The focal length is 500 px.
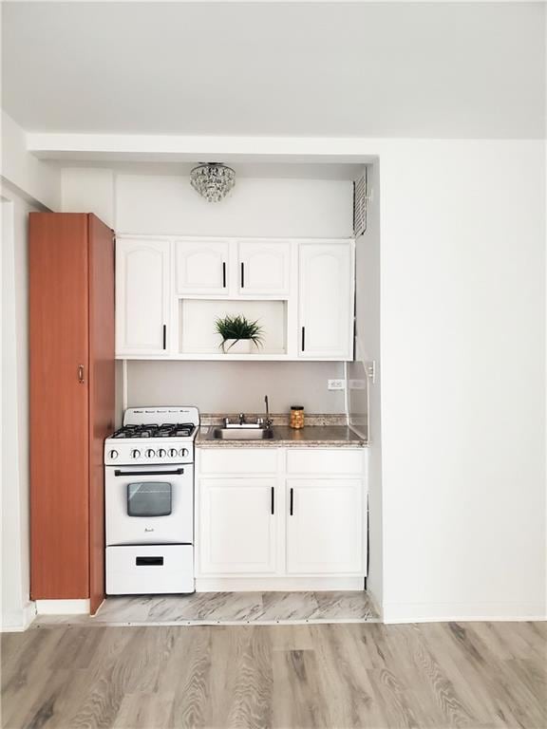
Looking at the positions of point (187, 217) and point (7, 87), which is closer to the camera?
point (7, 87)

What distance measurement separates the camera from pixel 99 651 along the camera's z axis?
257 centimetres

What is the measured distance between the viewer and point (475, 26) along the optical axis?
1.87m

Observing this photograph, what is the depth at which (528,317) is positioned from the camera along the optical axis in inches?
114

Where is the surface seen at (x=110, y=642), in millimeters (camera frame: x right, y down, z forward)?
(-859, 1465, 2658)

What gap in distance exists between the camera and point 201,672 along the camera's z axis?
240cm

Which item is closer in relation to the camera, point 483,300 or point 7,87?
point 7,87

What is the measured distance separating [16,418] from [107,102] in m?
1.70

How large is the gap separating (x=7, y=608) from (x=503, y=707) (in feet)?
8.29

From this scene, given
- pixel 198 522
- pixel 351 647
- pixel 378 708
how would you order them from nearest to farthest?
pixel 378 708, pixel 351 647, pixel 198 522

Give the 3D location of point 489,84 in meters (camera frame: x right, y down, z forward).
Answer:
(0.98, -1.27, 2.28)

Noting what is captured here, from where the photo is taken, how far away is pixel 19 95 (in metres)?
2.39

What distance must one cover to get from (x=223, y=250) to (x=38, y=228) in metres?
1.19

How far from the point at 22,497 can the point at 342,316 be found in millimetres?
2296

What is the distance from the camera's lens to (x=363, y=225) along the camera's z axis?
10.7 feet

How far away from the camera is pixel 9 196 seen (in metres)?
2.71

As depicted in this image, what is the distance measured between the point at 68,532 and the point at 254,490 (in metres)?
1.11

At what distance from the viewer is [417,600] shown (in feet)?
9.42

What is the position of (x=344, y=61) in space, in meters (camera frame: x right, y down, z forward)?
(0.29, -1.25, 2.08)

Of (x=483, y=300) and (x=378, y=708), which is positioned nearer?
(x=378, y=708)

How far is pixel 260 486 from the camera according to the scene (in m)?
3.18

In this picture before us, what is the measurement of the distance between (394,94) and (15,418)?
2.55 m

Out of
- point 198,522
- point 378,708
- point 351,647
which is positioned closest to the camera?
point 378,708
